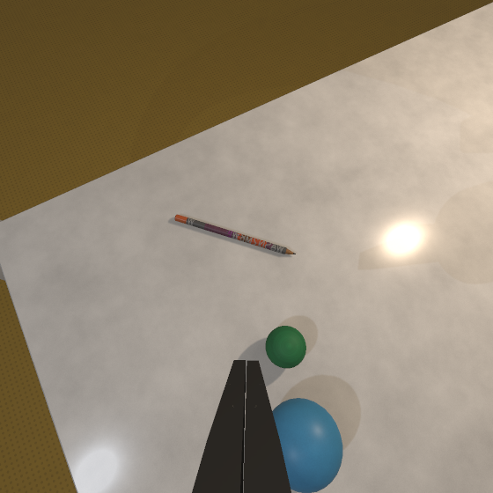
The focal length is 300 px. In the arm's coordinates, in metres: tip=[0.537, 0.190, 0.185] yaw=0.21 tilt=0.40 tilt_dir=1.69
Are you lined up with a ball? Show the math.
Ball: at (285, 347)
Where the gripper would land: (241, 362)
Offset right in the image: about 0.040 m
Offset up in the image: about 0.014 m
Image right, in the arm's axes = (cos(yaw), sin(yaw)) = (cos(0.21), sin(0.21)) = (0.978, 0.208)
Image up, in the arm's axes = (-sin(yaw), cos(yaw)) = (-0.208, 0.978)
Move = offset right * image right + offset up * image up = 0.040 * (0.978, 0.208) + 0.014 * (-0.208, 0.978) = (0.036, 0.022) m
Goal = tip + move = (0.537, 0.190) + (0.036, 0.022) = (0.573, 0.212) m
Length of the move = sqrt(0.036^2 + 0.022^2) = 0.042 m
Lined up (within 0.02 m)? 0.042 >= 0.02, so no
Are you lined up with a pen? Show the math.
Pen: at (233, 235)
Where the gripper would land: (241, 362)
Offset right in the image: about -0.011 m
Offset up in the image: about 0.136 m
Image right, in the arm's axes = (cos(yaw), sin(yaw)) = (cos(0.21), sin(0.21)) = (0.978, 0.208)
Image up, in the arm's axes = (-sin(yaw), cos(yaw)) = (-0.208, 0.978)
Move = offset right * image right + offset up * image up = -0.011 * (0.978, 0.208) + 0.136 * (-0.208, 0.978) = (-0.039, 0.131) m
Goal = tip + move = (0.537, 0.190) + (-0.039, 0.131) = (0.498, 0.321) m
Length of the move = sqrt((-0.039)^2 + 0.131^2) = 0.137 m
Lined up (within 0.02 m)? 0.137 >= 0.02, so no
